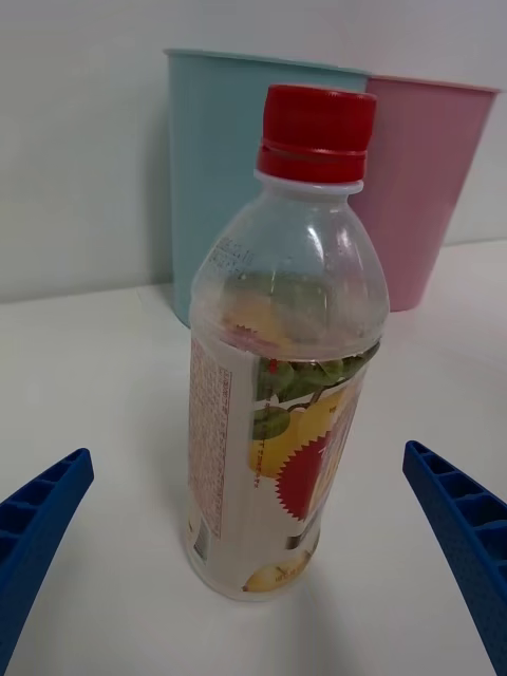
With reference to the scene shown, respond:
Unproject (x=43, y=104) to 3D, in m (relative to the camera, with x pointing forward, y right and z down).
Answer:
(0.349, -0.177, -0.200)

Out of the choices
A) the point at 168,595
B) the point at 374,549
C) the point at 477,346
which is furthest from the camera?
the point at 477,346

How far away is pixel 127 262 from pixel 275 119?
14.72 inches

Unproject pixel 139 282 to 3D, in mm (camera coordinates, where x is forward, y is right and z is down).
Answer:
(471, -127, -65)

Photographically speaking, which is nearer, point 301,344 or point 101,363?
point 301,344

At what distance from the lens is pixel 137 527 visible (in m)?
0.224

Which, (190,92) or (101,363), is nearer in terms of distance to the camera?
(190,92)

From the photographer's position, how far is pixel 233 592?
0.190 meters

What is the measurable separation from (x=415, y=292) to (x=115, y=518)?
38.2cm

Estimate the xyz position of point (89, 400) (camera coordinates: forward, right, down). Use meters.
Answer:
(0.305, -0.120, 0.045)

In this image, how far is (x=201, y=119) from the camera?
11.60 inches

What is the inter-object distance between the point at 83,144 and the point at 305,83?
0.216m

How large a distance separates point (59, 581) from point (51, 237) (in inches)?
12.51

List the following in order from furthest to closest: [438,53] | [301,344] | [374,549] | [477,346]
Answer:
[438,53] → [477,346] → [374,549] → [301,344]

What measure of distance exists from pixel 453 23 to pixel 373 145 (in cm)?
25.4

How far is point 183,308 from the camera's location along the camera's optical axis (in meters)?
0.397

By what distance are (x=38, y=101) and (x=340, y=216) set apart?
0.348 meters

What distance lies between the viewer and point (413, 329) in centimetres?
44.3

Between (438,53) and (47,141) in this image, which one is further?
(438,53)

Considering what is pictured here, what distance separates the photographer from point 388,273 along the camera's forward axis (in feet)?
1.443

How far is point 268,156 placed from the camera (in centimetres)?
11.3

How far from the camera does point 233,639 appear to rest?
7.09 inches

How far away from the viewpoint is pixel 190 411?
0.557 ft
